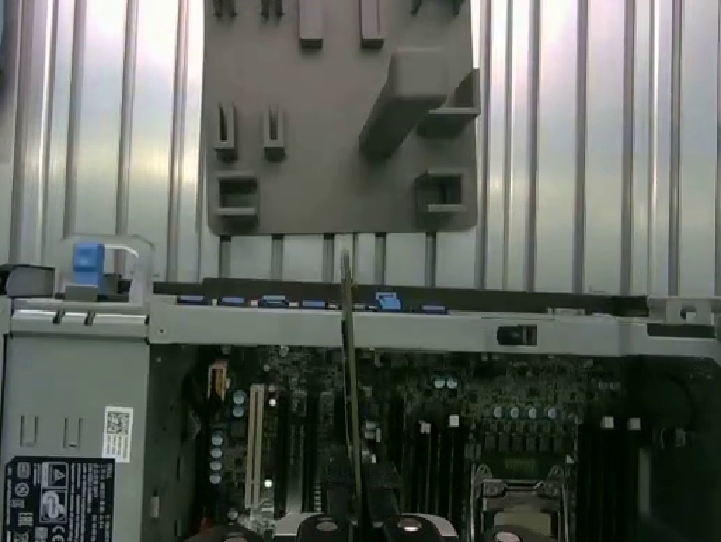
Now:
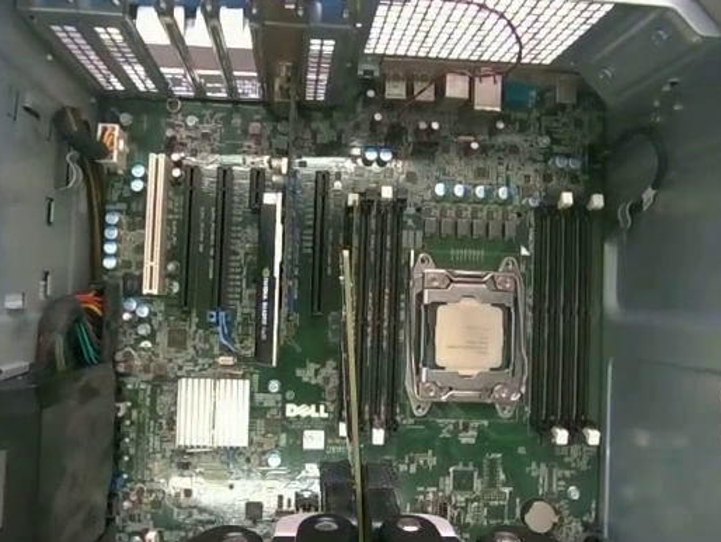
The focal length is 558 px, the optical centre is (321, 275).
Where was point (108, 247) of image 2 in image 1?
[214, 465]
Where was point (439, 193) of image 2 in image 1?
[497, 415]
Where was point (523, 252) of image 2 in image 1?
[568, 460]
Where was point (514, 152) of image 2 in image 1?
[561, 372]
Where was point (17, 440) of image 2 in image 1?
out of view
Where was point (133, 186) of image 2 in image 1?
[235, 411]
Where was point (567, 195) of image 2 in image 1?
[608, 420]
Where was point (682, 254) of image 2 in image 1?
[711, 501]
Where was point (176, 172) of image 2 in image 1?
[272, 401]
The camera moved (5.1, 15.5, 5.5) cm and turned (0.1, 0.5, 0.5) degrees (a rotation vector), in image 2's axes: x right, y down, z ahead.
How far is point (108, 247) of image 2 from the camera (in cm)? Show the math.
In image 1: (214, 465)
Lens distortion: small
With the camera's turn undone = (214, 465) rotated by (-0.1, -0.5, -0.5) degrees = (211, 467)
Parallax in y = 467 - 247 = 220 px
Pixels from centre = 467 - 275 = 192 px
Depth = (focal length * move down - pixels from centre * move ahead) / parallax = (558 * 15.5 - 192 * 5.5) / 220 = (8649 - 1056) / 220 = 7593 / 220 = 34.5 cm
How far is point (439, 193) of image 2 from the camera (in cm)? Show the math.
In image 1: (497, 415)
Lens distortion: small
With the camera's turn undone = (497, 415) rotated by (-0.1, -0.5, -0.5) degrees = (493, 414)
Parallax in y = 414 - 193 = 221 px
Pixels from centre = 414 - 275 = 139 px
Depth = (focal length * move down - pixels from centre * move ahead) / parallax = (558 * 15.5 - 139 * 5.5) / 221 = (8649 - 764.5) / 221 = 7884.5 / 221 = 35.7 cm
